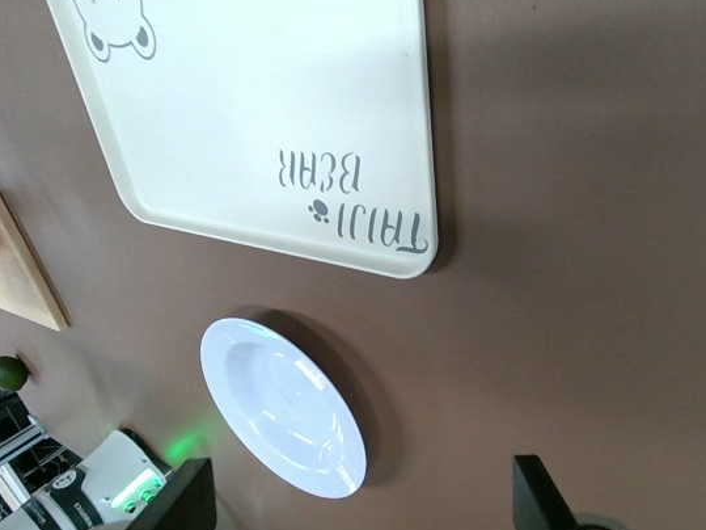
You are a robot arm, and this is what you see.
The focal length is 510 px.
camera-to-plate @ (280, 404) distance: 55.0 cm.
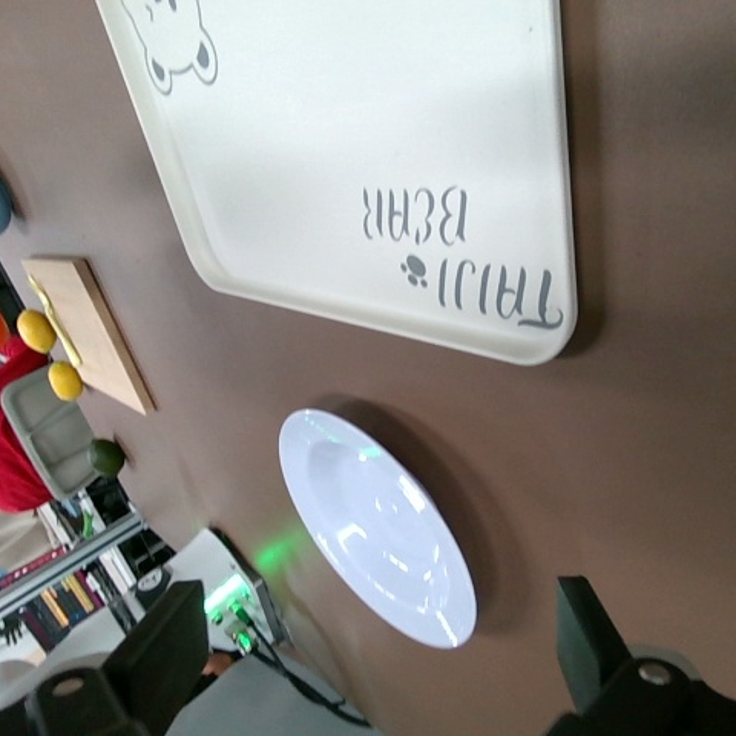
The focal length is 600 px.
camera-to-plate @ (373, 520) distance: 51.1 cm.
